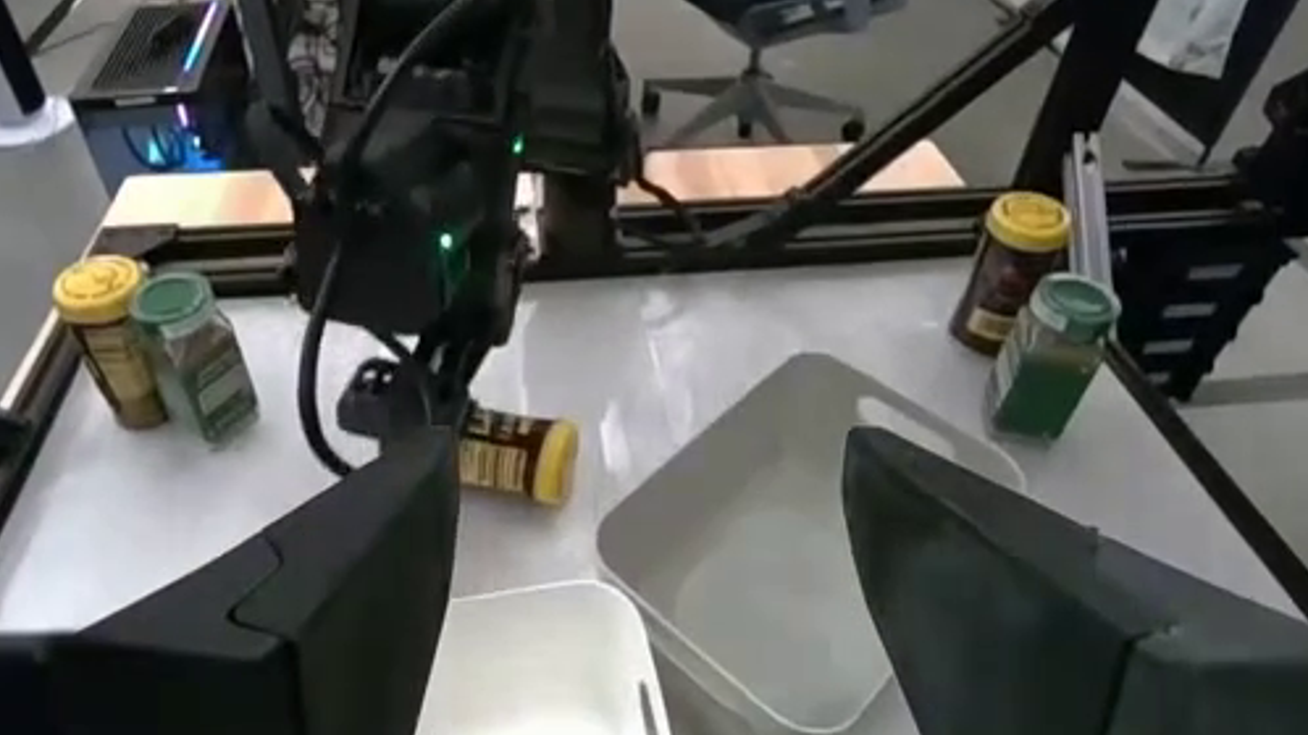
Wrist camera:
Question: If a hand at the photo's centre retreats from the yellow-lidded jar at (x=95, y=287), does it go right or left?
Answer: right

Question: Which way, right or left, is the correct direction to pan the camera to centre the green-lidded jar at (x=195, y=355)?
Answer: left

